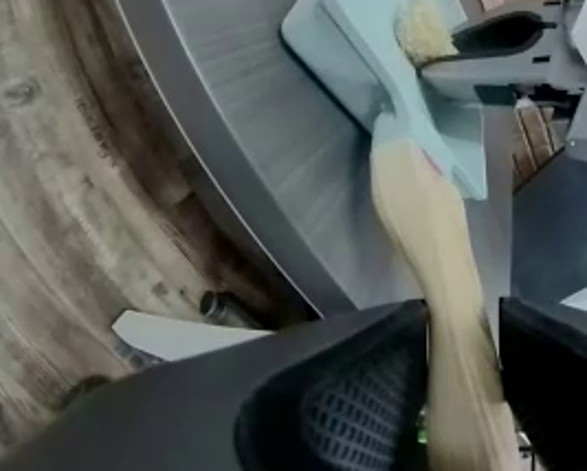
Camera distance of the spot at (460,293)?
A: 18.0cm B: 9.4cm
B

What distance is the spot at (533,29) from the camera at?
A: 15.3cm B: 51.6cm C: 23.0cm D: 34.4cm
A

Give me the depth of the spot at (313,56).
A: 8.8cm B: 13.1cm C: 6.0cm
B

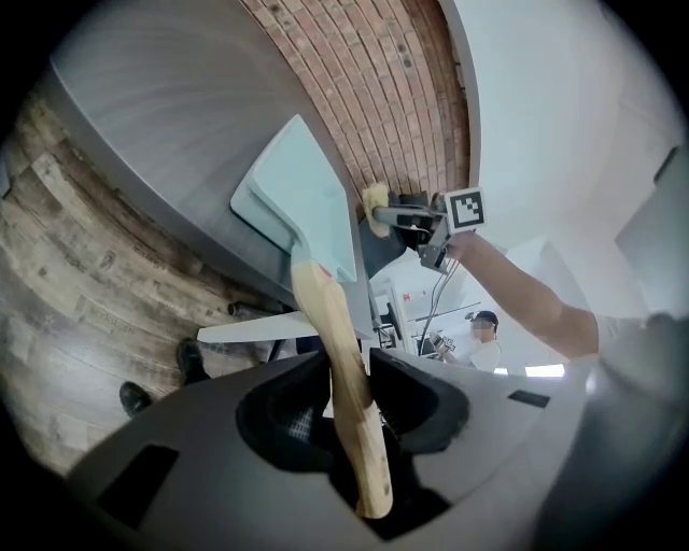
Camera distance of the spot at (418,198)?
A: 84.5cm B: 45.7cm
A

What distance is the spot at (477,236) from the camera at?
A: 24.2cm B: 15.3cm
A

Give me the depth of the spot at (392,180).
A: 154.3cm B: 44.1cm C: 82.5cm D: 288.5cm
C

